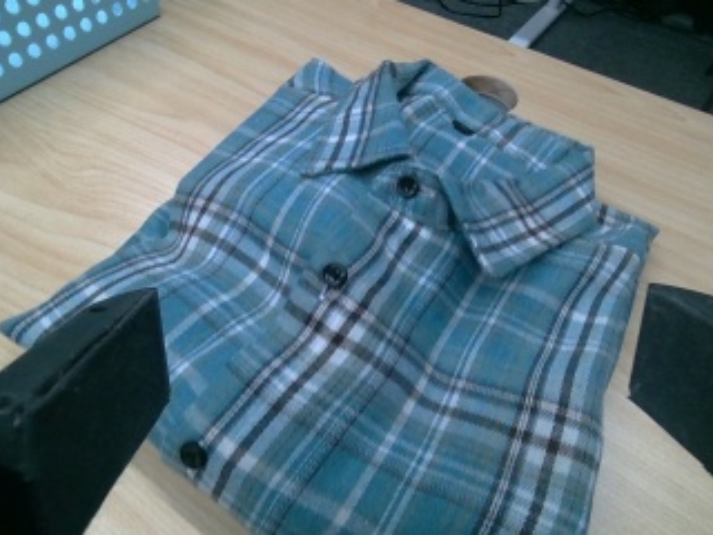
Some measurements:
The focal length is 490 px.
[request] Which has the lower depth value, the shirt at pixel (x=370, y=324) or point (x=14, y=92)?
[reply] shirt at pixel (x=370, y=324)
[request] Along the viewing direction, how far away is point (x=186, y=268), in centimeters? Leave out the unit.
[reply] 24.1
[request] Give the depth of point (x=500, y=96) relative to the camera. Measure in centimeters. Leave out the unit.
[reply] 38.5
